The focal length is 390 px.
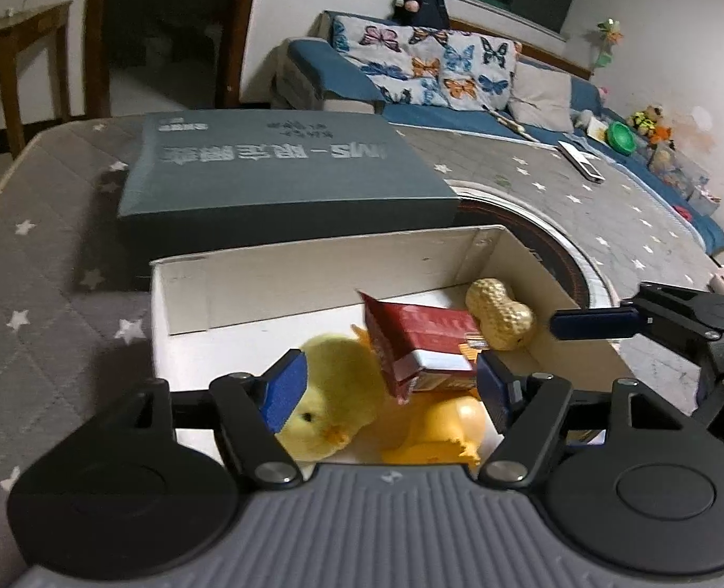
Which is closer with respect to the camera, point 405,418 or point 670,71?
point 405,418

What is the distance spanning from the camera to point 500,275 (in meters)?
0.331

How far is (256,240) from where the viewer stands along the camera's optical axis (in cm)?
27.9

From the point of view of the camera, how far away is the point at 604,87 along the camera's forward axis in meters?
2.669

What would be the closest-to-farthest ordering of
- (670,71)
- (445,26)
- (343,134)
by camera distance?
(343,134)
(445,26)
(670,71)

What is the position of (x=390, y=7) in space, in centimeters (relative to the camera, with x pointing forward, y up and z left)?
(173.9, 156.5, -12.7)

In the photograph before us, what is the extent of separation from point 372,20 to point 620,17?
2.541 metres

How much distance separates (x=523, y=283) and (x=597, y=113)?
10.704ft

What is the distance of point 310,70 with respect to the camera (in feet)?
4.244

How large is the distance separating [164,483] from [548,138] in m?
2.424

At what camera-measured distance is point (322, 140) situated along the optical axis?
0.364 m

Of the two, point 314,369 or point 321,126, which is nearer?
point 314,369

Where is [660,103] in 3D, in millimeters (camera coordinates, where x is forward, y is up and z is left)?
(2219, 1503, -2407)

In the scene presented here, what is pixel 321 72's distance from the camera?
4.016 feet

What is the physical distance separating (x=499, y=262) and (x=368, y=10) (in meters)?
2.034

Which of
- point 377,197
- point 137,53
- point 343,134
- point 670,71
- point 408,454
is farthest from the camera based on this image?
point 137,53

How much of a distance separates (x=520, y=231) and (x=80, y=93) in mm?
2171

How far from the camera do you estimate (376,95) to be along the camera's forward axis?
1.251m

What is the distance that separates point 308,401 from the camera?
7.57 inches

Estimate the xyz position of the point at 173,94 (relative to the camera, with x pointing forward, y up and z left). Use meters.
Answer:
(2.184, 1.298, 1.300)

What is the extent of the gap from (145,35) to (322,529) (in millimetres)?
3639

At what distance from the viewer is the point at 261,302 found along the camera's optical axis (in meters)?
0.267

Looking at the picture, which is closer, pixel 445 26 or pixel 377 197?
pixel 377 197
